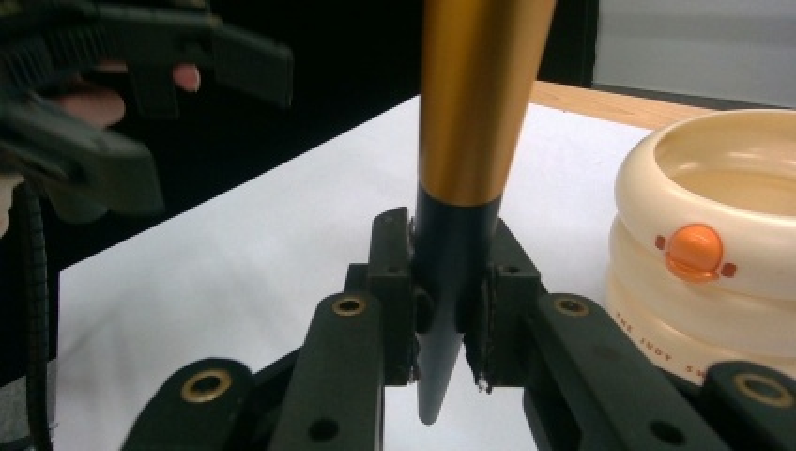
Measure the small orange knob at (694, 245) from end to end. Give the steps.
Real size ≈ 2.1 cm
Edge pixels: (694, 224), (694, 282)
Apparent size = 282 − 224 = 58 px
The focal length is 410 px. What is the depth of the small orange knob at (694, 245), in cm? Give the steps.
Depth = focal length × real size / apparent size = 410 × 2.1 / 58 = 14.8 cm
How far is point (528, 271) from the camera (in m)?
0.078
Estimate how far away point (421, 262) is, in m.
0.081
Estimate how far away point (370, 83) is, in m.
1.098
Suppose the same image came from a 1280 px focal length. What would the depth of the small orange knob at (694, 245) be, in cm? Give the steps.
Depth = focal length × real size / apparent size = 1280 × 2.1 / 58 = 46.3 cm
